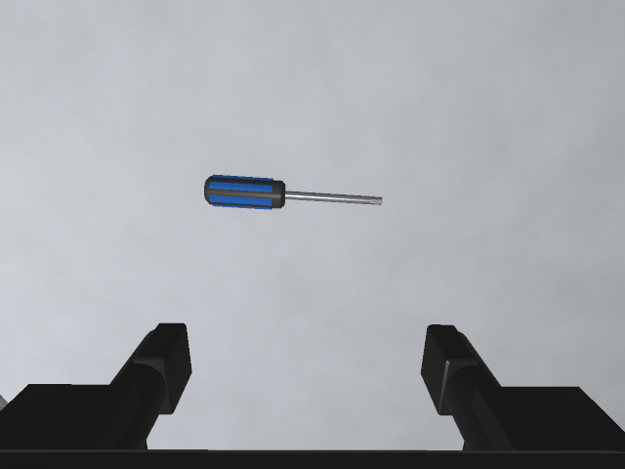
Question: If you measured straight from the spot at (99, 321) to the screwdriver at (267, 193) with a ruler, what would you get?
Answer: 21.3 centimeters

Question: So how far away from us is the screwdriver at (267, 193) in this picture?
Answer: 26.2 centimeters

Question: How far from the camera would you say the spot at (294, 362) is?
Answer: 34.8 centimeters

Question: For this image, is the spot at (355, 159) less than 40 centimeters away from the camera? Answer yes or no.
Answer: yes

Question: distance the spot at (72, 165) and the spot at (355, 159)
Answer: 22.8 centimeters

